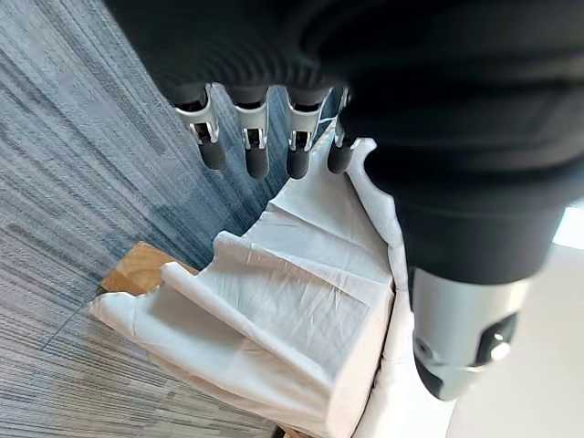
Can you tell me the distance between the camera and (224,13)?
0.205 ft

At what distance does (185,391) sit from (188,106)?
110.2cm

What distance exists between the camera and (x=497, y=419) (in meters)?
1.36

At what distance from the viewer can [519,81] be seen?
5.2 cm

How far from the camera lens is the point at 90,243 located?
0.62 metres

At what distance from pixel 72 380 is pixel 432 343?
0.86 meters

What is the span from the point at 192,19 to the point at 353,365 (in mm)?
460

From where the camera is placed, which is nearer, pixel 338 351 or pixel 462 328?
pixel 462 328

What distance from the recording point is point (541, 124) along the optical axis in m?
0.06

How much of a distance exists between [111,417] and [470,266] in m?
1.02

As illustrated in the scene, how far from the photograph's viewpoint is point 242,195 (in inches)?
37.21

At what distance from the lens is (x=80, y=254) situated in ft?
2.00

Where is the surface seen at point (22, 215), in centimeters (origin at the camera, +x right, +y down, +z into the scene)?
(-50.4, -3.6, 51.4)

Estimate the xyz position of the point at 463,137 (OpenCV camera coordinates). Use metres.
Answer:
(0.035, -0.021, 0.060)

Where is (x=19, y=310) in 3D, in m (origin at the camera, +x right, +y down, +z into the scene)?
(-0.542, 0.146, 0.546)

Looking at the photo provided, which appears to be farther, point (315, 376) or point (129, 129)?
point (129, 129)

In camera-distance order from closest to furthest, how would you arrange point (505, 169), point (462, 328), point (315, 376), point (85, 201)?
point (505, 169) < point (462, 328) < point (315, 376) < point (85, 201)

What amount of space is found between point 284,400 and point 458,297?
43.7cm

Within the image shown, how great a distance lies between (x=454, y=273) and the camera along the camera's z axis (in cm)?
7.9

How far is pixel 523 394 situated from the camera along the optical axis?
4.397 ft

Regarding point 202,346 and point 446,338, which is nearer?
point 446,338

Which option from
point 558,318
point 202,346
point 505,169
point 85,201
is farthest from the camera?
point 558,318

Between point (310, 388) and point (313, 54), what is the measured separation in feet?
1.47
